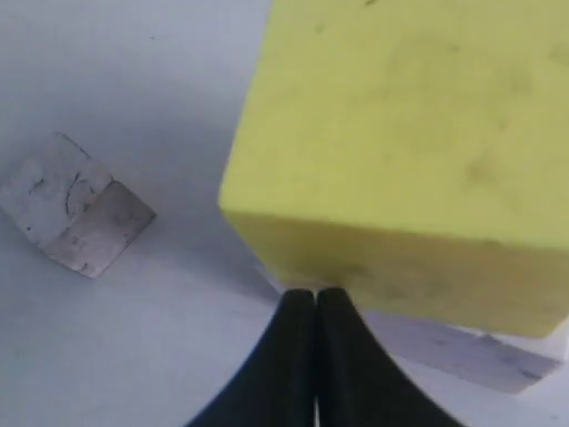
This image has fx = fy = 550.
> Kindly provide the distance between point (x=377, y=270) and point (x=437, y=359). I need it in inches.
3.8 inches
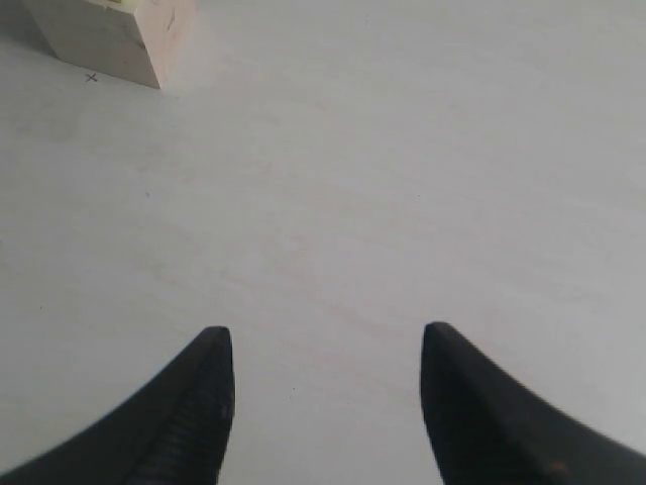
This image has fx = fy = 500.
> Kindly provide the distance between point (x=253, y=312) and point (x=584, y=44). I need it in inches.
14.3 inches
